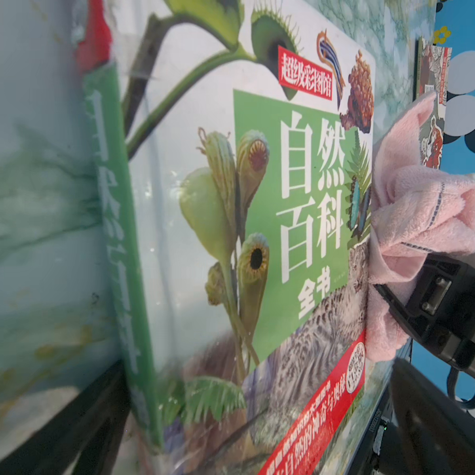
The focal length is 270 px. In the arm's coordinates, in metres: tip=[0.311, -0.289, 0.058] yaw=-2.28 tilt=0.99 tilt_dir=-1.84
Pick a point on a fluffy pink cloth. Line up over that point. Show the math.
Fluffy pink cloth: at (424, 203)
Where the gripper would land: (231, 361)
Gap right in the picture ~ 0.158 m
Gap up in the picture ~ 0.052 m
Picture right, in the arm's axes = (cos(yaw), sin(yaw)) = (cos(-2.28), sin(-2.28)) = (-0.651, -0.759)
Picture up, in the arm's axes = (-sin(yaw), cos(yaw)) = (0.759, -0.651)
Move = gap right * picture right + gap up * picture up = 0.158 * (-0.651, -0.759) + 0.052 * (0.759, -0.651) = (-0.063, -0.154) m
Target = tip + move = (0.311, -0.289) + (-0.063, -0.154) = (0.248, -0.443) m
Distance to move = sqrt((-0.063)**2 + (-0.154)**2) = 0.166 m
Lined up before the move (within 0.02 m)? 0.166 >= 0.02, so no
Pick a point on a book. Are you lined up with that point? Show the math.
Book: at (229, 91)
Where the gripper would land: (231, 361)
Gap right in the picture ~ 0.000 m
Gap up in the picture ~ 0.094 m
Picture right, in the arm's axes = (cos(yaw), sin(yaw)) = (cos(-2.28), sin(-2.28)) = (-0.651, -0.759)
Picture up, in the arm's axes = (-sin(yaw), cos(yaw)) = (0.759, -0.651)
Move = gap right * picture right + gap up * picture up = 0.000 * (-0.651, -0.759) + 0.094 * (0.759, -0.651) = (0.071, -0.061) m
Target = tip + move = (0.311, -0.289) + (0.071, -0.061) = (0.382, -0.350) m
Distance to move = sqrt(0.071**2 + (-0.061)**2) = 0.094 m
Lined up (within 0.02 m)? 0.094 >= 0.02, so no
